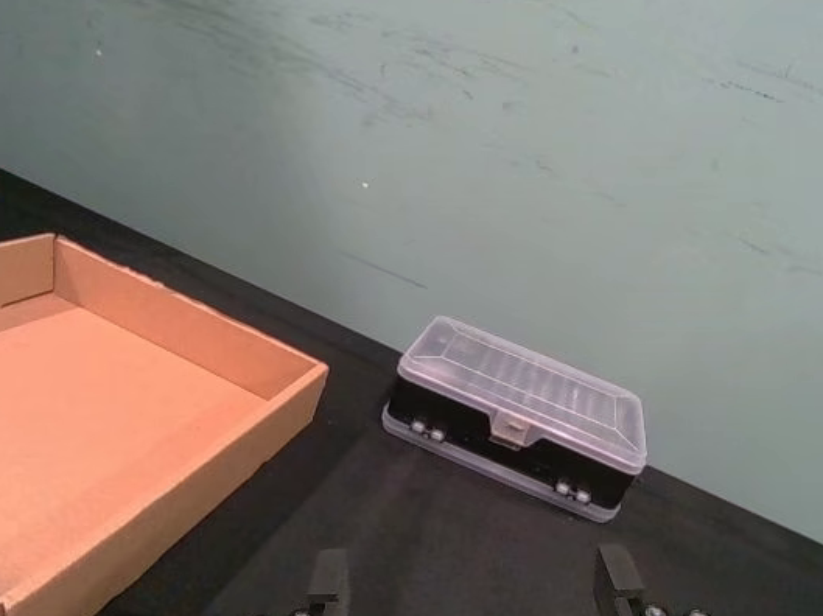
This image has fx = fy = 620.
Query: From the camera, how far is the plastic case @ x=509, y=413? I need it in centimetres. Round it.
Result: 35 centimetres.
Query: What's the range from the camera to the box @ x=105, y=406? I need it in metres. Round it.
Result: 0.32 metres.
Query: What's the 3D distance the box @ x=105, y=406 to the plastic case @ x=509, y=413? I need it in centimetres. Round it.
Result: 22 centimetres.
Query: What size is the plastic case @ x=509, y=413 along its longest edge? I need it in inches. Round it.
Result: 6 inches.
